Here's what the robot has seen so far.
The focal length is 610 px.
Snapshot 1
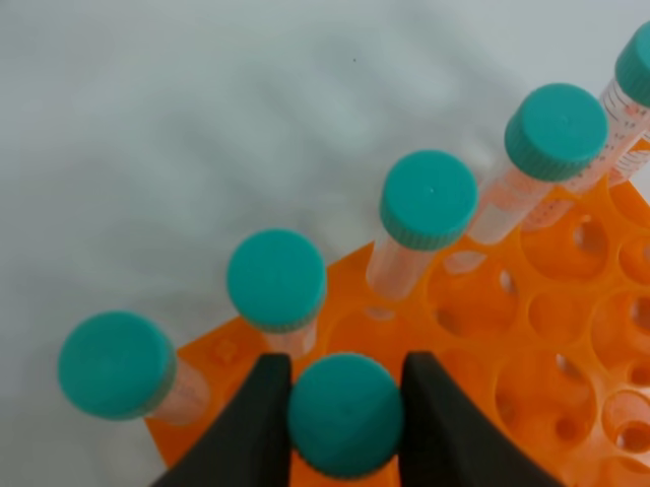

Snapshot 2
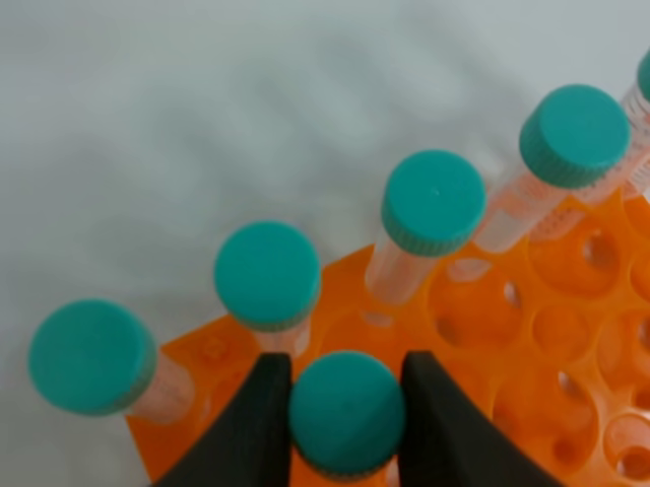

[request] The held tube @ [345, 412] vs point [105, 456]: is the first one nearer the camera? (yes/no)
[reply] Yes.
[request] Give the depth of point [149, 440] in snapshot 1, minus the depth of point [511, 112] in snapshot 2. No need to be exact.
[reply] -4 centimetres.
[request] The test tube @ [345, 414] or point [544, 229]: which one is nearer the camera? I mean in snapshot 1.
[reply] The test tube @ [345, 414].
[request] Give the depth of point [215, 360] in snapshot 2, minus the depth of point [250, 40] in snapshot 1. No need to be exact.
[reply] -10 centimetres.
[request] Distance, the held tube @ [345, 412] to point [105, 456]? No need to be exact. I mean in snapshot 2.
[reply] Roughly 12 centimetres.
